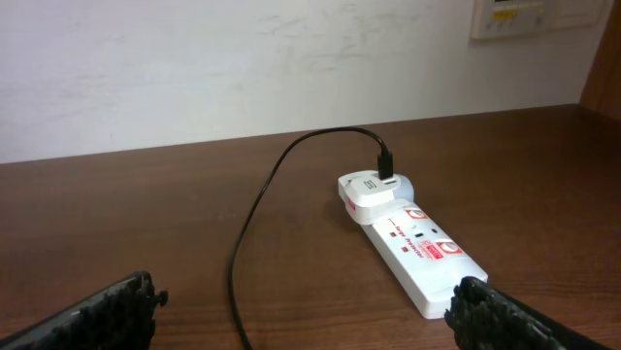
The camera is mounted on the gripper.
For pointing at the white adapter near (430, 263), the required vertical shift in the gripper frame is down.
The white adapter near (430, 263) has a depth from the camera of 28cm.
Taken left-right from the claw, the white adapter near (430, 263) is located 11cm to the right.
